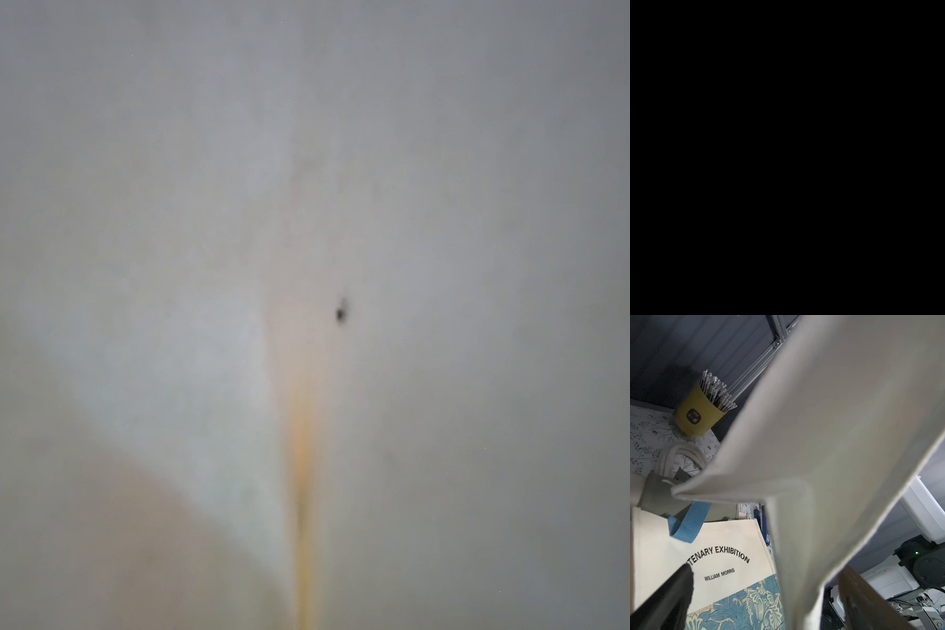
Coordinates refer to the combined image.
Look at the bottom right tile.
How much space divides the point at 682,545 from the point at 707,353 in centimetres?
51.4

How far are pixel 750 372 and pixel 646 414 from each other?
0.434 meters

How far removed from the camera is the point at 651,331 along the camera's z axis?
357 mm

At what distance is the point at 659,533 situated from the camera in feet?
0.831

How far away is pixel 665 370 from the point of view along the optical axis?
0.455 meters

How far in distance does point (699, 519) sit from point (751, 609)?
20.4 centimetres

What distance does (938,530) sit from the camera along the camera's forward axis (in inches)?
16.28

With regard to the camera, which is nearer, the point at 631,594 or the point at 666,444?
the point at 631,594

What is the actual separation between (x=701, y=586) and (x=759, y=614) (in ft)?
0.498

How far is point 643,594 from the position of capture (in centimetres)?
19.0

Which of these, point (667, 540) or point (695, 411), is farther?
point (695, 411)

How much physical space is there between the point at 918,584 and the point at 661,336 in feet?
2.563

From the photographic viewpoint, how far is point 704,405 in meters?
0.479

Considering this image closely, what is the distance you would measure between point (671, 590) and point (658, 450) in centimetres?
46.6

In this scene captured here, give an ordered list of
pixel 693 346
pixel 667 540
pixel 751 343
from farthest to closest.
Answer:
pixel 751 343, pixel 693 346, pixel 667 540

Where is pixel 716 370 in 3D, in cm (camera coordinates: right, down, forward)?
(-25.3, -33.6, 59.5)

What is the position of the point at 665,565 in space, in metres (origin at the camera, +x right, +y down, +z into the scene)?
(-0.180, 0.129, 0.238)

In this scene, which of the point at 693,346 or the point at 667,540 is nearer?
the point at 667,540

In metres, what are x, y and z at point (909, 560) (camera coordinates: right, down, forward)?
(0.266, 0.184, 0.432)

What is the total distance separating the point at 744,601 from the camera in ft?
1.148

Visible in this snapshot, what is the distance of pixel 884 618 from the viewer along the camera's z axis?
0.067 meters

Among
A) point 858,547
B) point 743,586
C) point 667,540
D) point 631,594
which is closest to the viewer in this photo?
point 858,547

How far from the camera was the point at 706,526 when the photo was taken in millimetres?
361
